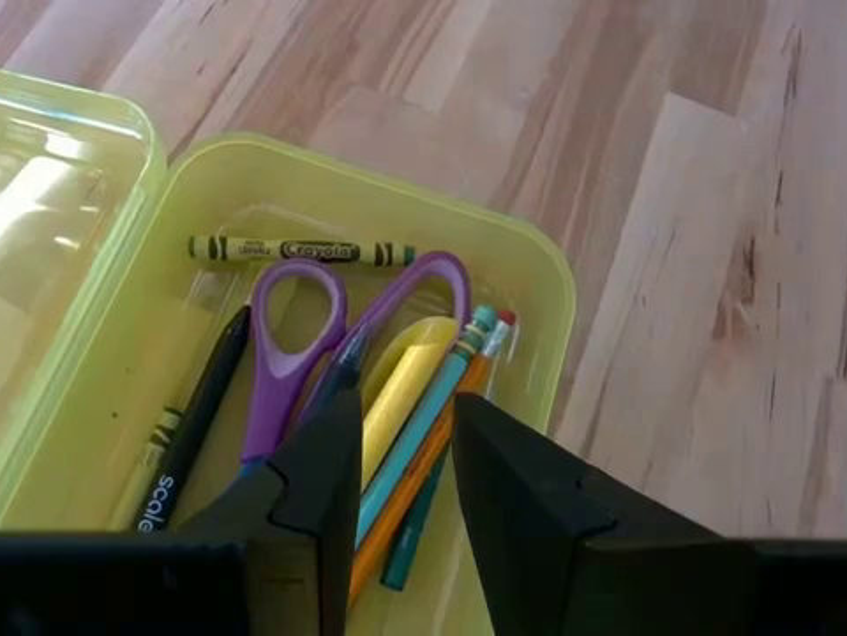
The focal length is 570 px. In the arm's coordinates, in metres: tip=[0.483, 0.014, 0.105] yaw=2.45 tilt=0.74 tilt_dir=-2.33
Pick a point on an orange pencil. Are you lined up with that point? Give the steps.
Orange pencil: pixel (378, 539)
Going straight down, the gripper lands at: (383, 476)
Gap right in the image ≈ -0.002 m
Gap up in the image ≈ -0.018 m
Image right, in the arm's axes = (cos(yaw), sin(yaw)) = (cos(2.45), sin(2.45)) = (-0.770, 0.638)
Image up, in the arm's axes = (-sin(yaw), cos(yaw)) = (-0.638, -0.770)
Move = gap right × image right + gap up × image up = -0.002 × (-0.770, 0.638) + (-0.018) × (-0.638, -0.770) = (0.013, 0.013) m
Goal = tip + move = (0.483, 0.014) + (0.013, 0.013) = (0.496, 0.027) m
Length of the move = √(0.013² + 0.013²) = 0.018 m
Lined up (within 0.02 m)? 0.018 < 0.02, so yes
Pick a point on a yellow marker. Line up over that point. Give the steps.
Yellow marker: pixel (413, 355)
Going straight down, the gripper lands at: (383, 476)
Gap right in the image ≈ 0.009 m
Gap up in the image ≈ 0.036 m
Image right, in the arm's axes = (cos(yaw), sin(yaw)) = (cos(2.45), sin(2.45)) = (-0.770, 0.638)
Image up, in the arm's axes = (-sin(yaw), cos(yaw)) = (-0.638, -0.770)
Move = gap right × image right + gap up × image up = 0.009 × (-0.770, 0.638) + 0.036 × (-0.638, -0.770) = (-0.030, -0.022) m
Goal = tip + move = (0.483, 0.014) + (-0.030, -0.022) = (0.453, -0.008) m
Length of the move = √((-0.030)² + (-0.022)²) = 0.037 m
Lined up before moving (within 0.02 m)? 0.037 ≥ 0.02, so no
